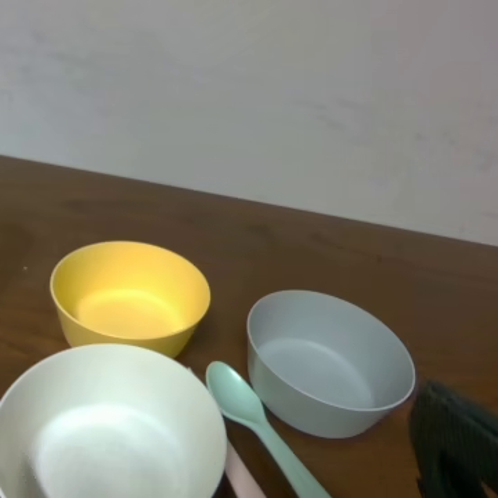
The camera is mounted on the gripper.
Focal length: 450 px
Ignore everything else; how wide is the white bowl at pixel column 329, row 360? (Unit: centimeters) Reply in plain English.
I'd estimate 11.7 cm.

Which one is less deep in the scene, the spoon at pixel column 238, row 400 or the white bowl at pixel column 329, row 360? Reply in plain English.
Going with the spoon.

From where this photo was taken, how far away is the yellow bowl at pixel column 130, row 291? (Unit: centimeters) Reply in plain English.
The depth is 39.3 cm.

